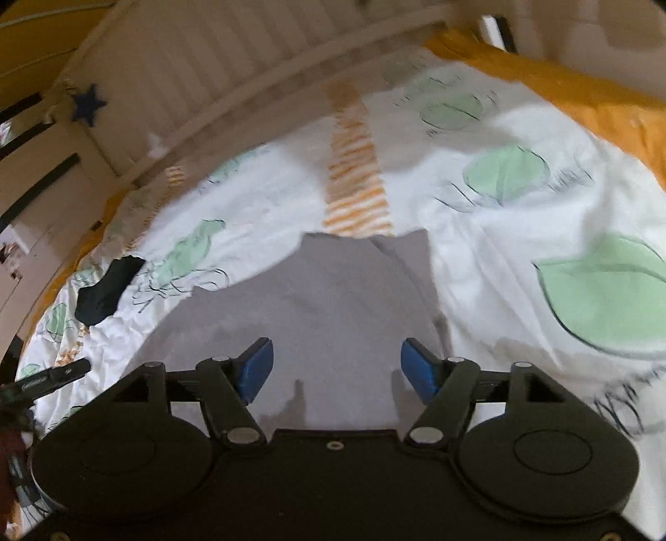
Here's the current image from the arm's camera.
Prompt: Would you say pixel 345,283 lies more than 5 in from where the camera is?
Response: Yes

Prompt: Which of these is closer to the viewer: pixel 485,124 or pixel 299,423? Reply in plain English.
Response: Pixel 299,423 is the nearer one.

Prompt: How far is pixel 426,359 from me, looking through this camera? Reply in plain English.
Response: About 4.3 in.

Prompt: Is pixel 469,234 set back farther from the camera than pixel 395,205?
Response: No

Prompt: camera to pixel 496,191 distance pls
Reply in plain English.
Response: Close to 12.3 in.

